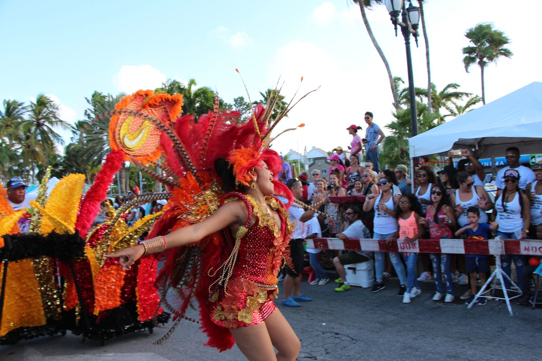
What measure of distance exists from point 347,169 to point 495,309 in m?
4.66

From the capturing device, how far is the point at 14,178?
604cm

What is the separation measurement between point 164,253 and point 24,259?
6.72 feet

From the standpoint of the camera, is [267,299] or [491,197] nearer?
[267,299]

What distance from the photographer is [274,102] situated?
3.00 metres

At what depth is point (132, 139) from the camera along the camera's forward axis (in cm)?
339

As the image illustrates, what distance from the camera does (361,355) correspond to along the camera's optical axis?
13.9 ft

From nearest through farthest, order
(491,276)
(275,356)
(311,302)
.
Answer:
(275,356) < (491,276) < (311,302)

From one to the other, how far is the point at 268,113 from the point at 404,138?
14658 mm

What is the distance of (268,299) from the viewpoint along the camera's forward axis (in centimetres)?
285

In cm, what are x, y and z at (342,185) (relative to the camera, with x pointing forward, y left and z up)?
(926, -150, -10)

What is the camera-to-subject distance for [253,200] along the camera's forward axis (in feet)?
9.07

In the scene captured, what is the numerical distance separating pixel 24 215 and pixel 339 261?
4.55m

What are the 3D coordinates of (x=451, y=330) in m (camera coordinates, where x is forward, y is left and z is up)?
(4.84, -2.00, -1.66)

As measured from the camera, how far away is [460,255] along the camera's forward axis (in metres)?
6.20

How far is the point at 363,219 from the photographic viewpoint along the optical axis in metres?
7.31

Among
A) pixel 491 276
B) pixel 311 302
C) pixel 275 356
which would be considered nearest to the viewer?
pixel 275 356

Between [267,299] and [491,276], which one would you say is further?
[491,276]

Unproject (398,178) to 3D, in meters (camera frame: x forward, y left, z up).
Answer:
(8.00, -2.33, 0.03)

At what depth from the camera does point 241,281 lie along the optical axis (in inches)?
107

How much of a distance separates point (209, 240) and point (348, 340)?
103 inches

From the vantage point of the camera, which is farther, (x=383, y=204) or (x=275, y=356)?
(x=383, y=204)

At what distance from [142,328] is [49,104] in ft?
169
